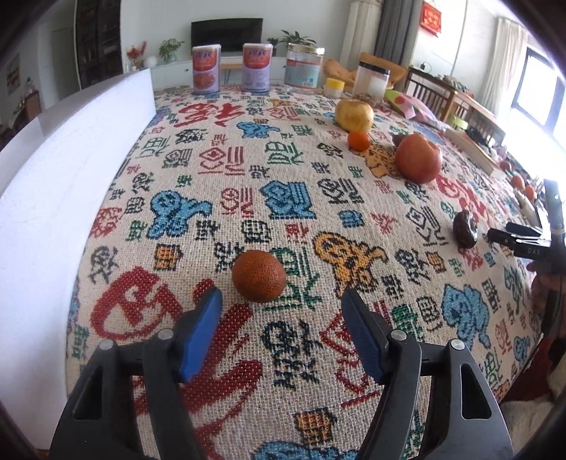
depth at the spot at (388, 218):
7.6 inches
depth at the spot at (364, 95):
17.6 inches
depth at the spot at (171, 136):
10.3 inches
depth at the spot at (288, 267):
6.0 inches
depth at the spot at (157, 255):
5.7 inches
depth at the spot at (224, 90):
16.6 inches
